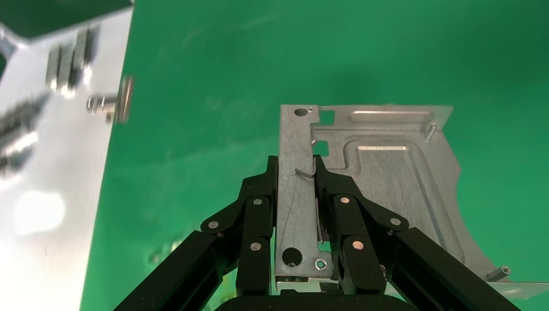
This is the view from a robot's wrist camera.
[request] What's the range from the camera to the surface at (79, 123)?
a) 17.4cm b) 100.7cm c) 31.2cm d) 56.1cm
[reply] d) 56.1cm
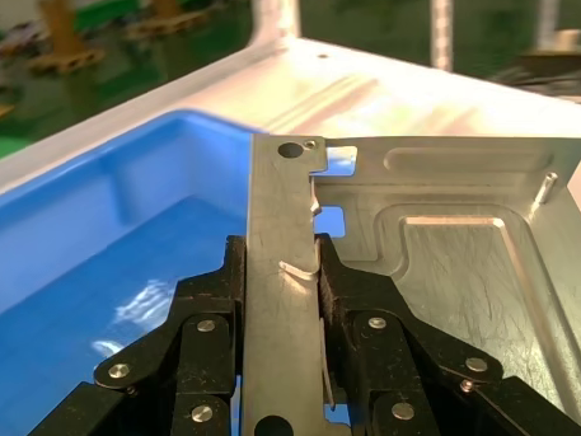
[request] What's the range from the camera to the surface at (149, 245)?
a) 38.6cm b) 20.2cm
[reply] a) 38.6cm
